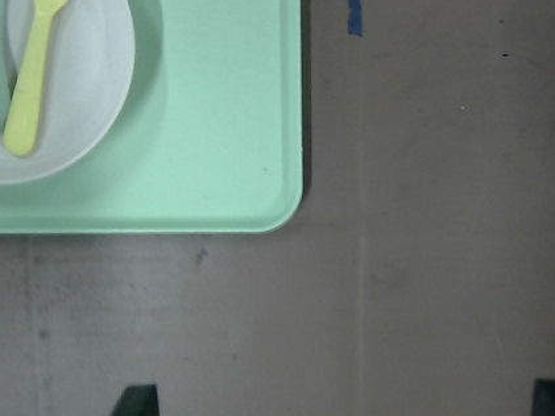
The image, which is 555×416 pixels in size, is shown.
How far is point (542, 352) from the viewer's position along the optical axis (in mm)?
472

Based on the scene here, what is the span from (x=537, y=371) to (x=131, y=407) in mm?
419

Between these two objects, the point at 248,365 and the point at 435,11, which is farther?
the point at 248,365

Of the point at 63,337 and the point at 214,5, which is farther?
the point at 63,337

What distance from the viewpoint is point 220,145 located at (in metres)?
0.453

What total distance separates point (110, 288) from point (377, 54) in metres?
0.268

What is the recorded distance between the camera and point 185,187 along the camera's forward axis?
460mm

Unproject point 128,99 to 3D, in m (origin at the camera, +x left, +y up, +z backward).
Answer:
(0.109, 0.080, -0.451)

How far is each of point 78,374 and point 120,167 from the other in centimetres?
16.8

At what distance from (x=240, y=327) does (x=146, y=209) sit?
0.377 ft

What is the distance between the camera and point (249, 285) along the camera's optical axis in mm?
472

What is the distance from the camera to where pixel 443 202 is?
455 mm

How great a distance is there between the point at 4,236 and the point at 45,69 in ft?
0.433

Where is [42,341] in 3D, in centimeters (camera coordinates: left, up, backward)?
(18.2, -10.4, -48.8)

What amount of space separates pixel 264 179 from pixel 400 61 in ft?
0.432

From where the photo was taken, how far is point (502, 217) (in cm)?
45.5

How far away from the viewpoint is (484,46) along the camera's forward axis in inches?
17.07

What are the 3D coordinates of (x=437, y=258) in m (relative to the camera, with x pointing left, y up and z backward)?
(-0.121, -0.038, -0.463)

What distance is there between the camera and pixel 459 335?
473mm

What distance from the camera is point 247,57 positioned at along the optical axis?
0.441 meters

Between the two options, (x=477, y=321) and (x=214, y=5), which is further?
(x=477, y=321)
